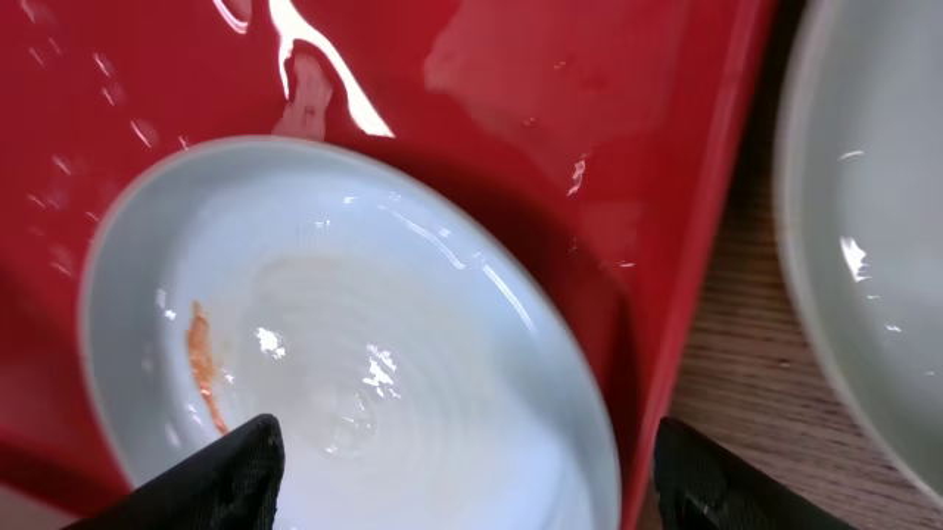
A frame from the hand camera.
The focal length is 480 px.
**Question:** how far is the red tray at column 554, row 108 off the gripper centerline, left or right? Measure in cm. Number only. Count right as positive.
**Answer:** 2.1

**Question:** How far away is the plate at column 276, row 249 from the hand's fingertips? Measure in cm. Number only.
**Answer:** 9.3

**Question:** I'd like the distance from the camera to the red tray at column 554, row 108. Measure in cm. Number only.
**Answer:** 11.6

